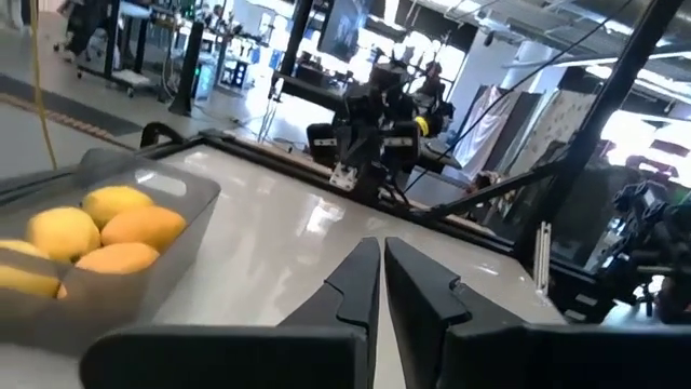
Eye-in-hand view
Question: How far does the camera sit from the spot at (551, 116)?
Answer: 3.666m

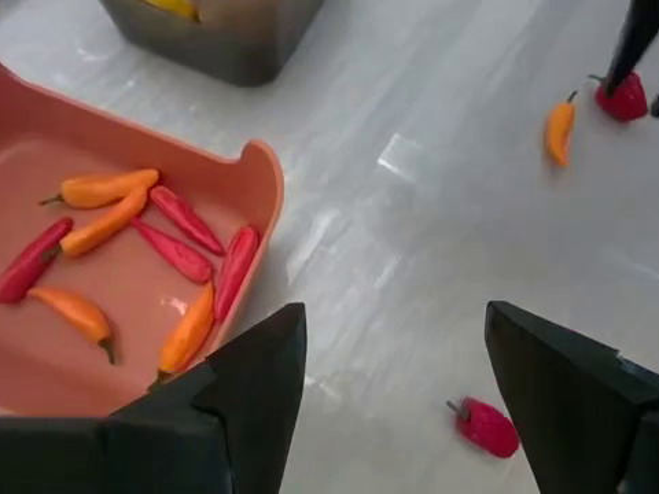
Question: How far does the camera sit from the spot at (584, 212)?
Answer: 0.300m

